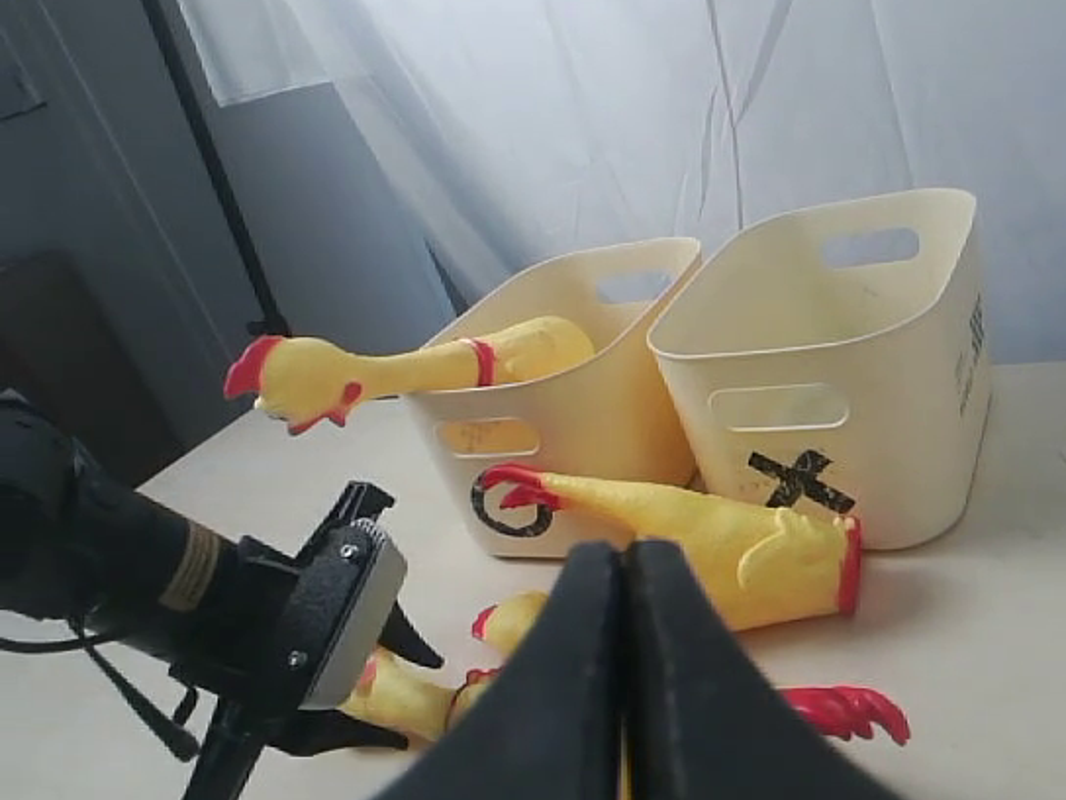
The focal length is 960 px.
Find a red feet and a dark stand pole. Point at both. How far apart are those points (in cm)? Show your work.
Red feet: at (843, 712), depth ≈ 36.1 cm
Dark stand pole: at (245, 251), depth ≈ 120.2 cm
Offset across the image ≈ 60.8 cm
Depth offset = 120.2 - 36.1 = 84.1 cm
Total distance = √(offset across the image² + depth offset²) = √(60.8² + 84.1²) = 103.8 cm
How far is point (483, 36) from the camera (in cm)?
97.7
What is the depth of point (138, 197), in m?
1.734
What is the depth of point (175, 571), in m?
0.401
